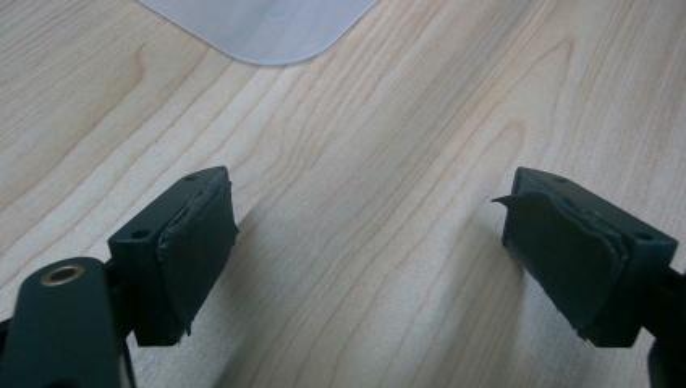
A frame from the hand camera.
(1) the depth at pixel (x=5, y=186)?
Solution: 4.3 inches
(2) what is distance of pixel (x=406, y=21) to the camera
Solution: 5.5 inches
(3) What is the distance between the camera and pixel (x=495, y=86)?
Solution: 5.0 inches
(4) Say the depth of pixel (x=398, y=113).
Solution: 4.8 inches
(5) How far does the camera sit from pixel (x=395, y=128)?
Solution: 4.7 inches
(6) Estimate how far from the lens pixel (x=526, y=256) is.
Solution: 3.4 inches
